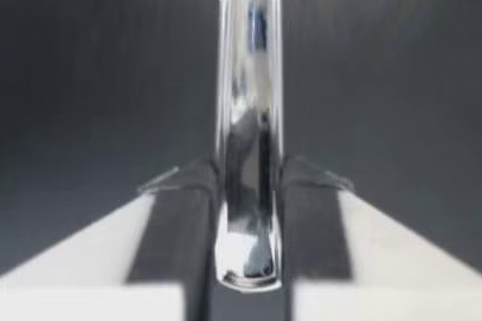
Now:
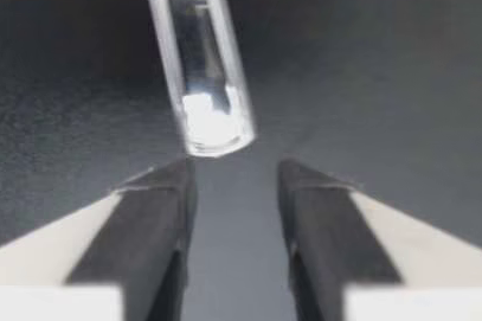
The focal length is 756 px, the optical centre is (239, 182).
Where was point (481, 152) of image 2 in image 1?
[323, 122]
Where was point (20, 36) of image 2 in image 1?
out of view
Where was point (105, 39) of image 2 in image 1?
[48, 35]
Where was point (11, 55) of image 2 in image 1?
out of view
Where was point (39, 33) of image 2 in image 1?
out of view
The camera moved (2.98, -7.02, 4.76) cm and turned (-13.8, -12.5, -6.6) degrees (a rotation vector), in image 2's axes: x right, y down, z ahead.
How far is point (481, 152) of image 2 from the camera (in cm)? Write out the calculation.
In image 1: (323, 122)
Lens distortion: small
Corrected for the turn = (323, 122) rotated by (13.8, 12.5, 6.6) degrees = (525, -56)
Shift in y = -56 − 152 = -208 px
Pixels from centre = -56 − 182 = -238 px
Depth = (focal length × move down − pixels from centre × move ahead) / shift = (756 × (-7.02) − (-238) × 4.76) / (-208) = (-5307.12 − (-1132.88)) / (-208) = -4174.24 / (-208) = 20.1 cm
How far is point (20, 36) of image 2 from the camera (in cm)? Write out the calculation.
In image 1: out of view, so can't triangulate
Depth ≈ 16.6 cm
